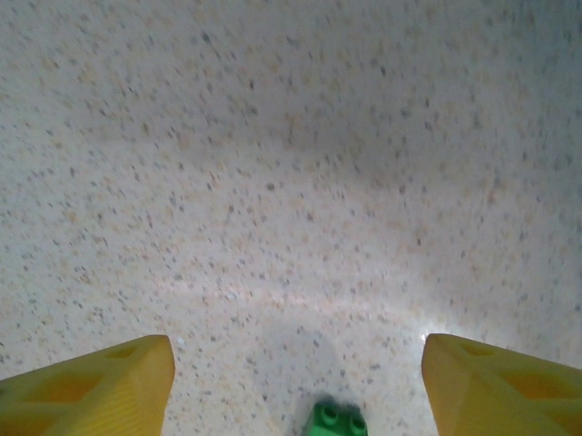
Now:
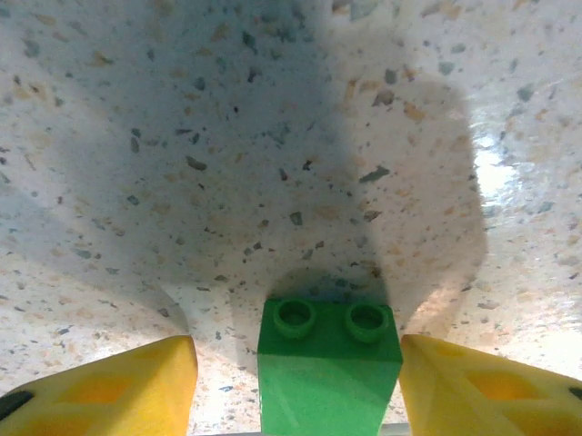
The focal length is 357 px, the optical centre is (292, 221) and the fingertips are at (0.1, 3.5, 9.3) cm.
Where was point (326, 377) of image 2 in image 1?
out of view
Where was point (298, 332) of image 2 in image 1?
[331, 422]
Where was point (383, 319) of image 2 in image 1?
[364, 427]
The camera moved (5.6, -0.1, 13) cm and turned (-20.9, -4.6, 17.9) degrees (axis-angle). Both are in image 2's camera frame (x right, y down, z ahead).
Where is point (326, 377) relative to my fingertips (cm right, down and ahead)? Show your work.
Same point in image 1: out of view, so can't triangulate
Depth by eye ≈ 8.0 cm
Right of the camera = (x − centre x) × depth / focal length = (326 − 292) × 8.0 / 357 = 0.8 cm
Down from the camera = (y − centre y) × depth / focal length = (377 − 221) × 8.0 / 357 = 3.5 cm
Offset = (right, down, depth) − fingertips = (0.8, 3.5, 8.0) − (0.1, 3.5, 9.3) = (0.7, 0.0, -1.3) cm
Would closing now pinch that exact spot? yes
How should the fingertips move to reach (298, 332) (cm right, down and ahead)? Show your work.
Same point in image 1: (331, 422)
Lens distortion: small
Without the rotation = (331, 422) rotated by (20.9, 4.6, -17.9) degrees = (389, 255)
Parallax in x = 389 − 298 = 91 px
Pixels from centre = 389 − 292 = 97 px
Depth = (focal length × move right − pixels from centre × move ahead) / parallax = (357 × 5.6 − 97 × 13) / 91 = (1999.2 − 1261) / 91 = 738.2 / 91 = 8.1 cm
Right of the camera = (x − centre x) × depth / focal length = (298 − 292) × 8.1 / 357 = 0.1 cm
Down from the camera = (y − centre y) × depth / focal length = (332 − 221) × 8.1 / 357 = 2.5 cm
Offset = (right, down, depth) − fingertips = (0.1, 2.5, 8.1) − (0.1, 3.5, 9.3) = (0.0, -1.0, -1.2) cm
Would closing now pinch that exact spot? maybe
